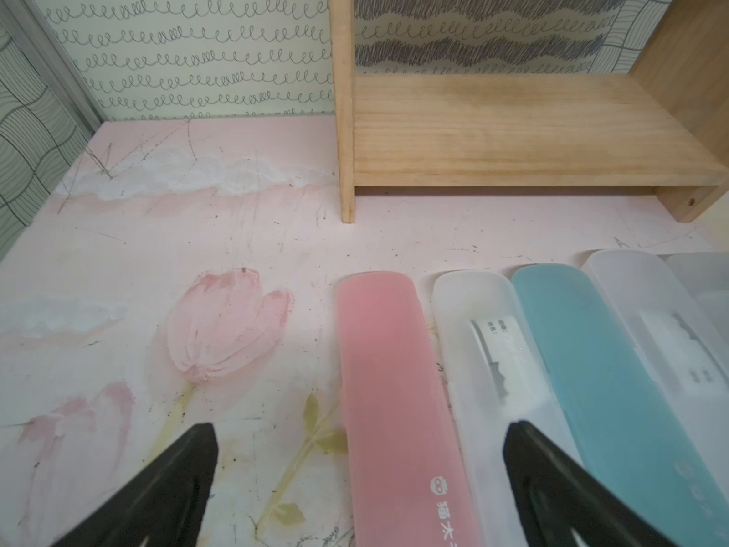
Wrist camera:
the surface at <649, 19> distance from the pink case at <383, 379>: 0.63 metres.
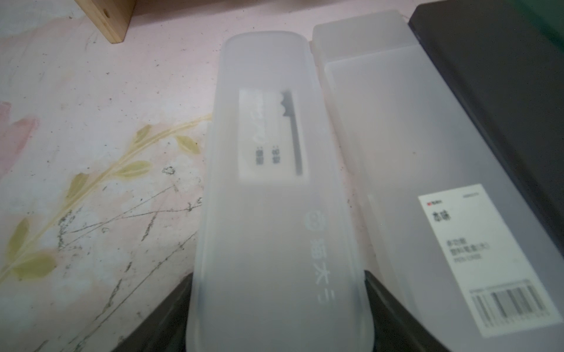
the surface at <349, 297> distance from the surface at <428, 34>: 0.18 metres.
